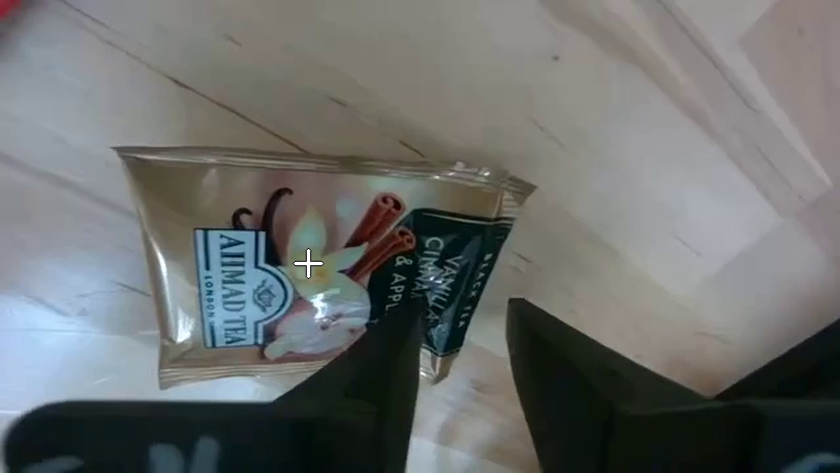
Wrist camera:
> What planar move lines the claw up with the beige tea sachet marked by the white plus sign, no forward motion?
left by 0.033 m and up by 0.022 m
